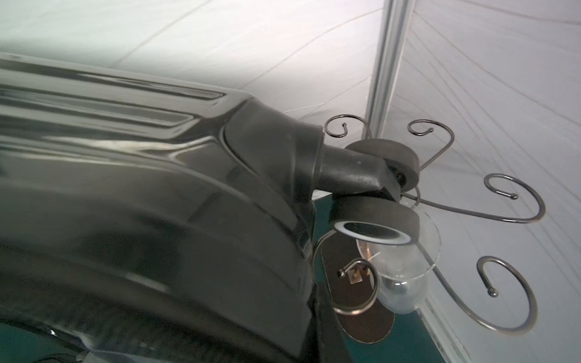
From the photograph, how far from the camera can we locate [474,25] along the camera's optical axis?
0.255 m

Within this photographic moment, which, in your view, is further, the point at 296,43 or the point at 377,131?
the point at 377,131

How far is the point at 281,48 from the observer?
321 mm

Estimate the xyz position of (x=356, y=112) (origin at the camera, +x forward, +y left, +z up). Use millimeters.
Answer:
(441, -139, 135)

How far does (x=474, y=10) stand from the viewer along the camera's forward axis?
0.816 feet

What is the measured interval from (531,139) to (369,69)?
0.810ft

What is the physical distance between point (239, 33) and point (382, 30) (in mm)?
231

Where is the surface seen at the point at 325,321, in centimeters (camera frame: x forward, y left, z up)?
(6.9, -1.1, -4.2)

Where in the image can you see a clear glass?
(403,279)

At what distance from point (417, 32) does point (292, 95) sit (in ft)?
0.695

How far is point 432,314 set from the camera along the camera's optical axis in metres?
0.429

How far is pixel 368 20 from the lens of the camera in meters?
0.330

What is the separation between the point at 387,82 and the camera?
0.395 m

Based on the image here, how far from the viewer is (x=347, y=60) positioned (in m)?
0.364

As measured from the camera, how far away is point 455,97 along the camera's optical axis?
30.4 cm

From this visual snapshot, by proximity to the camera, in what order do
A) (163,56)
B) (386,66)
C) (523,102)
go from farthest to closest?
1. (386,66)
2. (163,56)
3. (523,102)

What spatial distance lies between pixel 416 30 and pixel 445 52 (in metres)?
0.059

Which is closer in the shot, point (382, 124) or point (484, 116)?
point (484, 116)
